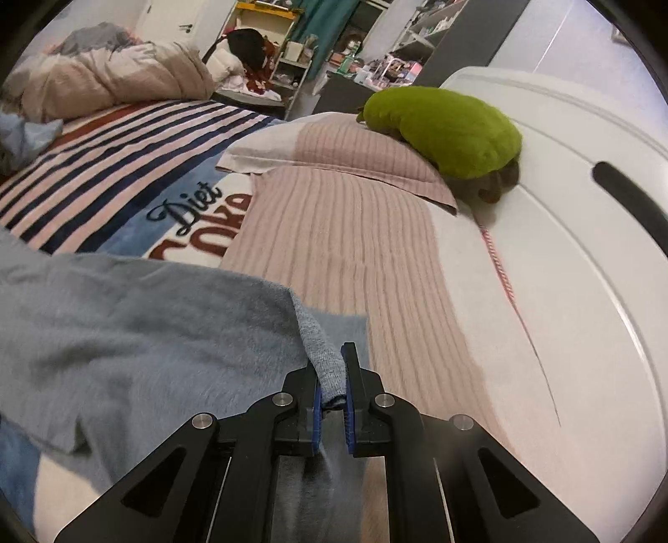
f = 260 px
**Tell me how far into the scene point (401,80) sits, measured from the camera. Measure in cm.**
That's 124.9 cm.

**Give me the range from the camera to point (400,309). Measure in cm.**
About 23.2 cm.

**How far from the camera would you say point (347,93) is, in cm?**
It's 88.2 cm away.

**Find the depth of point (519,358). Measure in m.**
0.234 m from the camera.

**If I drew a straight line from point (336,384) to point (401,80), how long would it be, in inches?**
Close to 73.4 in.

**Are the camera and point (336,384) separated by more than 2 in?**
yes

